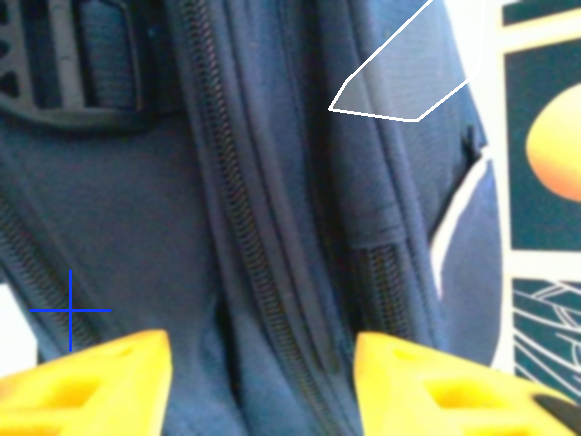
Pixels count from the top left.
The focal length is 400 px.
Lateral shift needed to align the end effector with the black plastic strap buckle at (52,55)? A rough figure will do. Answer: 2 inches to the left
